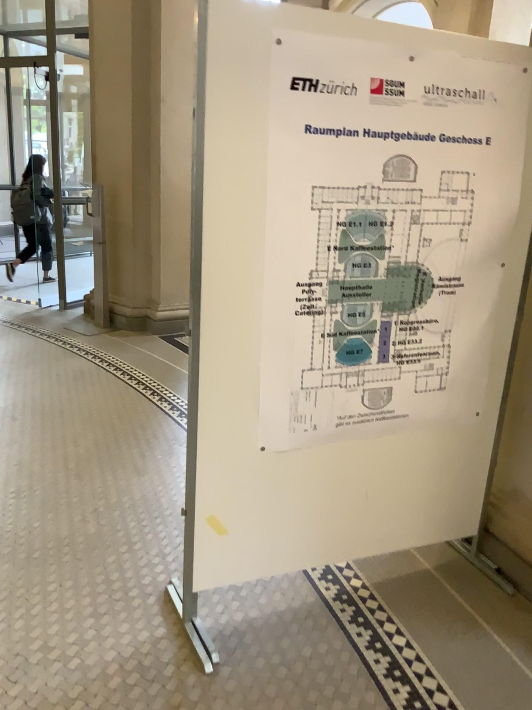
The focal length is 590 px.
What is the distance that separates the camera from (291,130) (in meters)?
1.67

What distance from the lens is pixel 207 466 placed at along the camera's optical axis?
1887 millimetres

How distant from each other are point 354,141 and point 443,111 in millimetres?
319

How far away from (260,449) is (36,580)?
1.03 meters

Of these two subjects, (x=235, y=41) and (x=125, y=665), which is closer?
(x=235, y=41)

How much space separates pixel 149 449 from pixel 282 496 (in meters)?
1.48

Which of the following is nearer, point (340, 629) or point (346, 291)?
point (346, 291)

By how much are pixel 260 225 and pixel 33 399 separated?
2754 mm

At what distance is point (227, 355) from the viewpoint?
1.80m

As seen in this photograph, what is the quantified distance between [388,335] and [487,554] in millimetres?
1120

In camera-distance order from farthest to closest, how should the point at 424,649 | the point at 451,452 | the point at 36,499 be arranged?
the point at 36,499, the point at 451,452, the point at 424,649

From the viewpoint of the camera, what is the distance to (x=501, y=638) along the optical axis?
2.06 metres

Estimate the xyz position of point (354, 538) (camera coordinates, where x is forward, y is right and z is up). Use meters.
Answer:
(2.21, 0.33, -0.69)

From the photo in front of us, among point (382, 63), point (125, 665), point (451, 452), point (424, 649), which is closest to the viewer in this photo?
point (382, 63)

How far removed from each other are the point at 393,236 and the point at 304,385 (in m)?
0.56

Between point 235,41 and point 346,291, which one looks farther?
point 346,291

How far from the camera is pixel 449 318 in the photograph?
2.06 metres

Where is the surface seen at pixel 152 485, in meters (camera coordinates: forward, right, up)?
(2.93, -0.57, -0.66)

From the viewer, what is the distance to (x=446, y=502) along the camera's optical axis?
7.62 ft

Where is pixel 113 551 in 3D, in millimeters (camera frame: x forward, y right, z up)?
(2393, -624, -808)

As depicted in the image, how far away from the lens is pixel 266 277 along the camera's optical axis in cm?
177

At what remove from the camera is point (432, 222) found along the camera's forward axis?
1.91 meters

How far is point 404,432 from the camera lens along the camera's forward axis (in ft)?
7.01
